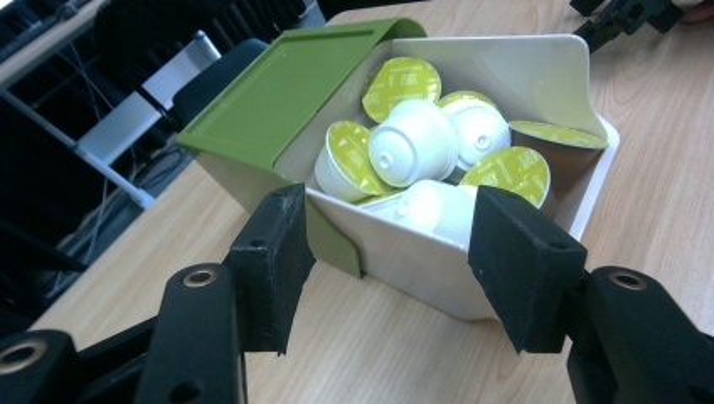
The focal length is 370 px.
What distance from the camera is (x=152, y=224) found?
462 millimetres

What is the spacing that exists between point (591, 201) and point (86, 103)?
199.2 centimetres

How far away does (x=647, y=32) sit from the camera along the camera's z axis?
1.055ft

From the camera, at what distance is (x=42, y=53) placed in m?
1.10

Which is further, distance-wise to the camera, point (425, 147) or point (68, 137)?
point (68, 137)

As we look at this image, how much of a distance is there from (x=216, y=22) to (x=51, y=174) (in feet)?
3.73

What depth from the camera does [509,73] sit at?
0.22 metres

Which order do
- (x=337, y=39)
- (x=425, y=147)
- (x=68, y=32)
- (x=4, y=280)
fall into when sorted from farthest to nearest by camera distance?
1. (x=4, y=280)
2. (x=68, y=32)
3. (x=337, y=39)
4. (x=425, y=147)

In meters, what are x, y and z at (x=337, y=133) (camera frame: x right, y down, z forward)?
(-0.012, -0.041, 0.219)

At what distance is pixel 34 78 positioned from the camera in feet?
4.80

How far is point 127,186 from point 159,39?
104.8 cm

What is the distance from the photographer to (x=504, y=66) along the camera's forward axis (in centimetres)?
22.1

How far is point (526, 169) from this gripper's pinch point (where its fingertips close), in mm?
103

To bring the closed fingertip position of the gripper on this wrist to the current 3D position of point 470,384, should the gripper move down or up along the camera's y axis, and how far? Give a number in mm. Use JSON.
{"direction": "down", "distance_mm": 98}

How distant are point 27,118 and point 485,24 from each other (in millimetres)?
1901

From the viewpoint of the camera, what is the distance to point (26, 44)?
118.3 centimetres

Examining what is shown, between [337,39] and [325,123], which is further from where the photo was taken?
[337,39]

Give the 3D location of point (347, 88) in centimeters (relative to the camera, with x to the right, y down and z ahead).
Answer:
(-0.6, -7.5, 24.1)

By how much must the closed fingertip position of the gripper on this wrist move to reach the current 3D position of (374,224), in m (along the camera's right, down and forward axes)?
(-0.001, 0.003, 0.059)

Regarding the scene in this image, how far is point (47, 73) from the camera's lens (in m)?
1.49

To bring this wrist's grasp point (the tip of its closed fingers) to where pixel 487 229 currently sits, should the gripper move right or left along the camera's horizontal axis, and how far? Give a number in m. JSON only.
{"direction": "right", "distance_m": 0.026}

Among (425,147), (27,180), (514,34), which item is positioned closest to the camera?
(425,147)

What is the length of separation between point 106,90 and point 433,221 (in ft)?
6.43

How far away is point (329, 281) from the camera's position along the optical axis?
0.29 meters

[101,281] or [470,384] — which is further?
[101,281]

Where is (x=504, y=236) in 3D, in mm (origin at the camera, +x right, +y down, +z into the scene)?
(36, 8, 88)

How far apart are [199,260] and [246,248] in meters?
0.34
